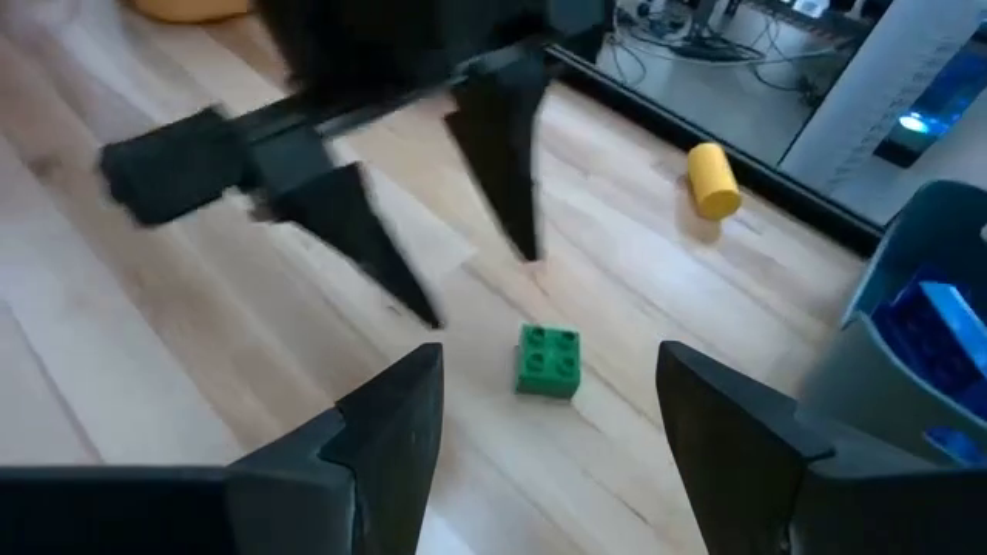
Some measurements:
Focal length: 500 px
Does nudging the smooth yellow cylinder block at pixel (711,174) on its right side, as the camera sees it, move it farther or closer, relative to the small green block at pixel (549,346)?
Closer.

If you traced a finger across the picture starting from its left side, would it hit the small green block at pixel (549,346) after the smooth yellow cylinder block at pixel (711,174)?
No.

